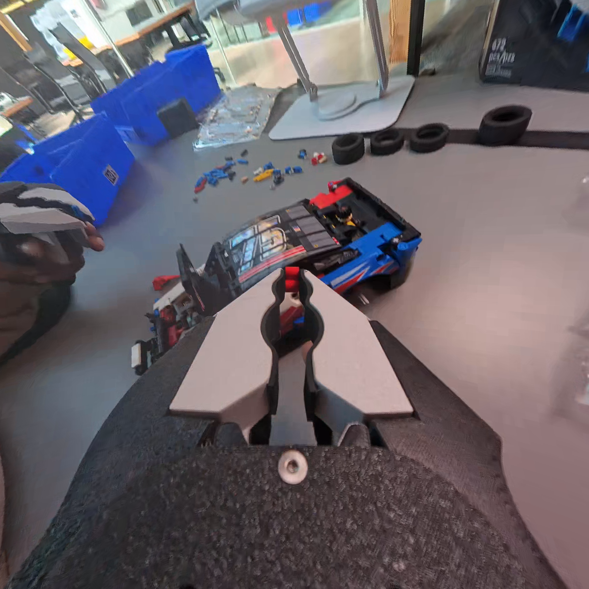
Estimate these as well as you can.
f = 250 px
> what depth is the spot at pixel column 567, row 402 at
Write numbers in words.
six inches
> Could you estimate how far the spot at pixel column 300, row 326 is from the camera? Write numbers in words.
eight inches
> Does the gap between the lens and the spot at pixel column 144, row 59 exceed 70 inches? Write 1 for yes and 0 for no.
1
